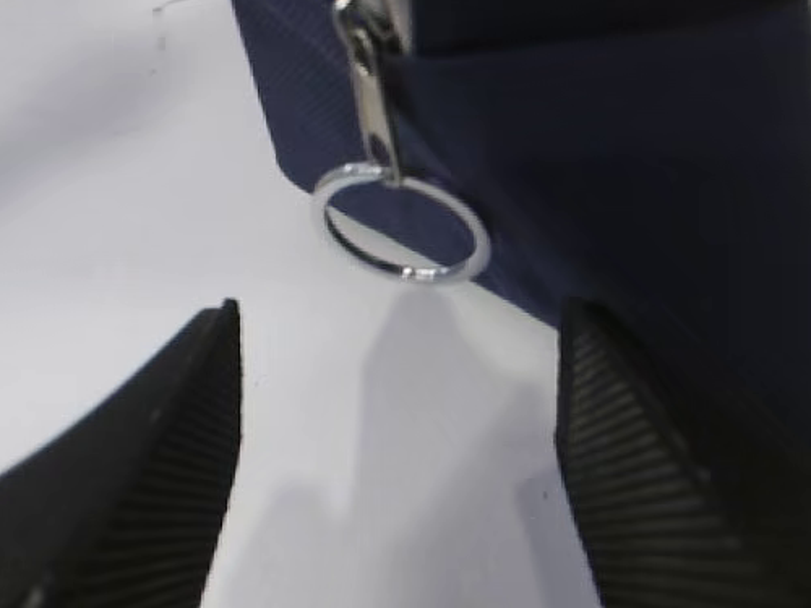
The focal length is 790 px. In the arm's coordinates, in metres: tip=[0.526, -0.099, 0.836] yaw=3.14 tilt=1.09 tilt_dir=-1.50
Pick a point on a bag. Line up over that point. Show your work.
Bag: pixel (578, 60)
Where the gripper would land: (434, 489)
Offset right in the picture ≈ 0.029 m
Offset up in the picture ≈ 0.019 m
Picture right, in the arm's axes = (cos(yaw), sin(yaw)) = (cos(3.14), sin(3.14)) = (-1.000, 0.002)
Picture up, in the arm's axes = (-sin(yaw), cos(yaw)) = (-0.002, -1.000)
Move = offset right × picture right + offset up × picture up = 0.029 × (-1.000, 0.002) + 0.019 × (-0.002, -1.000) = (-0.029, -0.019) m
Goal = tip + move = (0.526, -0.099) + (-0.029, -0.019) = (0.497, -0.118) m
Distance to move = √((-0.029)² + (-0.019)²) = 0.035 m
Already lined up (within 0.02 m)? 0.035 ≥ 0.02, so no
